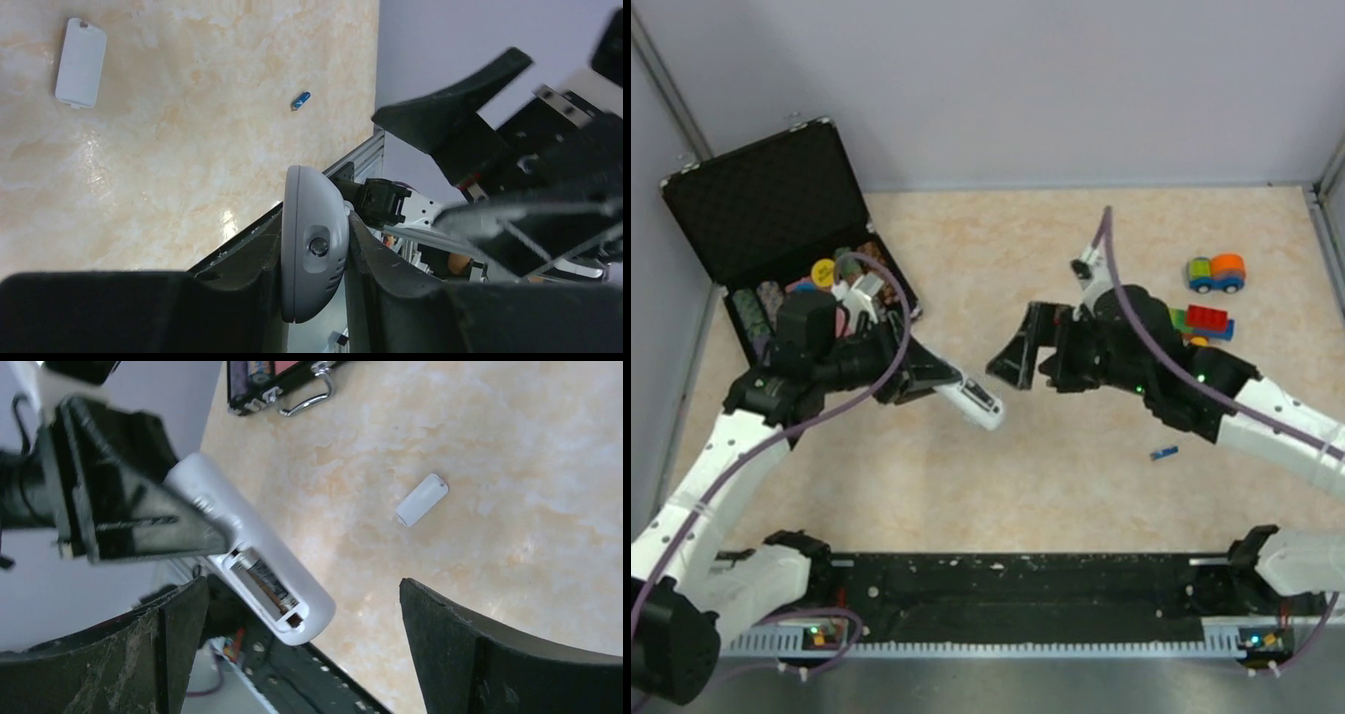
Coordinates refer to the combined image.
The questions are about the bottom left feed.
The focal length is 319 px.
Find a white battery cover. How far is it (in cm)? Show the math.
Pixel: (421, 499)
Edges: (399, 522), (442, 479)
Size in pixels = √((442 − 399)² + (522 − 479)²) = 61 px
Physical size ≈ 6.3 cm
Depth = focal length × physical size ÷ size in pixels = 319 × 6.3 ÷ 61 = 32.9 cm
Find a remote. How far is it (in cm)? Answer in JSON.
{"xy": [253, 563], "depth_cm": 19.7}
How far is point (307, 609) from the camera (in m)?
0.20
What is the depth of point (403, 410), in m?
0.36
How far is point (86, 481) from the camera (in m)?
0.18
